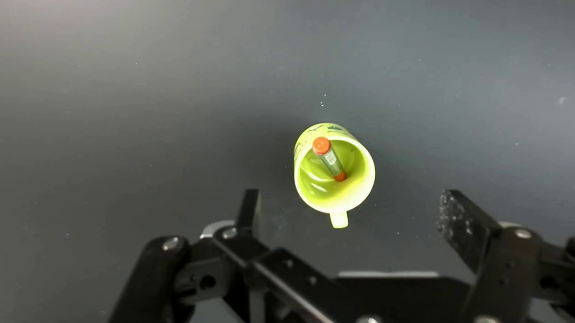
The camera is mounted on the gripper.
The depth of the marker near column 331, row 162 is 0.360 m.
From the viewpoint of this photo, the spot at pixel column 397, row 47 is 0.417 m away.
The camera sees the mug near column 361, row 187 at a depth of 0.375 m.
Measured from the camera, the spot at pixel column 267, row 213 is 0.481 m away.
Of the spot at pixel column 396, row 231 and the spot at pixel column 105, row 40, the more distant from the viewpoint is the spot at pixel column 396, row 231.
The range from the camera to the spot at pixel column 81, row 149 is 0.452 m.
